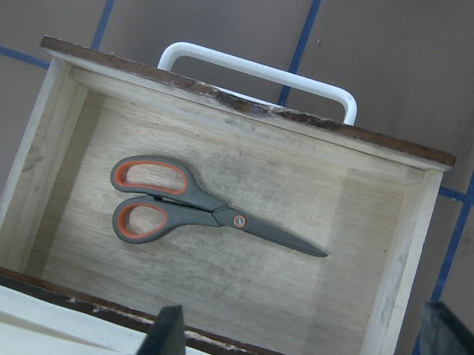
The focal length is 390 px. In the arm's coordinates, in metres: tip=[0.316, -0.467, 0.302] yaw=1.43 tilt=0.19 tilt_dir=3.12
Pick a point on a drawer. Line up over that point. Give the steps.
Drawer: at (252, 107)
Going straight down, the gripper lands at: (292, 256)
Gap right in the image ≈ -0.029 m
Gap up in the image ≈ 0.121 m
Image right, in the arm's axes = (cos(yaw), sin(yaw)) = (cos(1.43), sin(1.43)) = (0.140, 0.990)
Image up, in the arm's axes = (-sin(yaw), cos(yaw)) = (-0.990, 0.140)
Move = gap right × image right + gap up × image up = -0.029 × (0.140, 0.990) + 0.121 × (-0.990, 0.140) = (-0.124, -0.012) m
Target = tip + move = (0.316, -0.467) + (-0.124, -0.012) = (0.192, -0.479) m
Distance to move = √((-0.124)² + (-0.012)²) = 0.125 m
Lined up before moving (within 0.02 m)? 0.125 ≥ 0.02, so no
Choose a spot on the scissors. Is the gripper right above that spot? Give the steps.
Scissors: at (193, 209)
Going straight down, the gripper lands at: (292, 256)
Gap right in the image ≈ -0.084 m
Gap up in the image ≈ 0.043 m
Image right, in the arm's axes = (cos(yaw), sin(yaw)) = (cos(1.43), sin(1.43)) = (0.140, 0.990)
Image up, in the arm's axes = (-sin(yaw), cos(yaw)) = (-0.990, 0.140)
Move = gap right × image right + gap up × image up = -0.084 × (0.140, 0.990) + 0.043 × (-0.990, 0.140) = (-0.054, -0.077) m
Target = tip + move = (0.316, -0.467) + (-0.054, -0.077) = (0.262, -0.544) m
Distance to move = √((-0.054)² + (-0.077)²) = 0.094 m
Lined up (within 0.02 m)? 0.094 ≥ 0.02, so no
